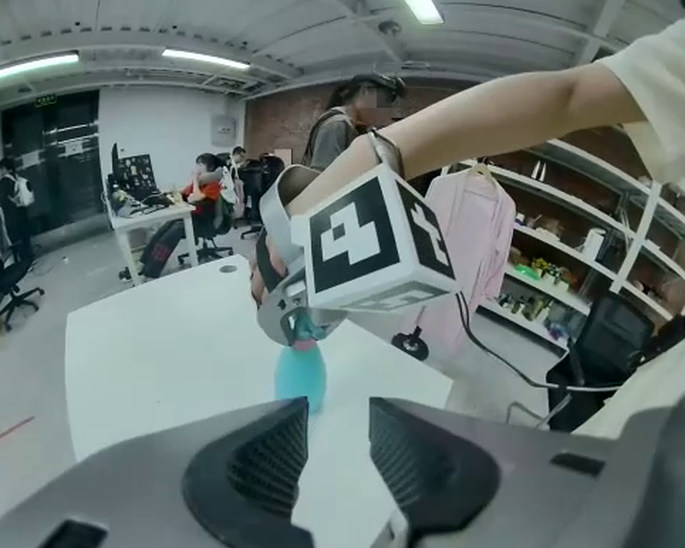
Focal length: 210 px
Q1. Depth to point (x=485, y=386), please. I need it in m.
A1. 1.274 meters.

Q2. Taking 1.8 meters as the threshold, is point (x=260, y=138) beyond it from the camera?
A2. Yes.

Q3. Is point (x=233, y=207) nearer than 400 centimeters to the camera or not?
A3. Yes.

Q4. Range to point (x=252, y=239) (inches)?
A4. 114.2 inches.

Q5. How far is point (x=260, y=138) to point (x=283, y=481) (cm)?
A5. 469.3 centimeters.

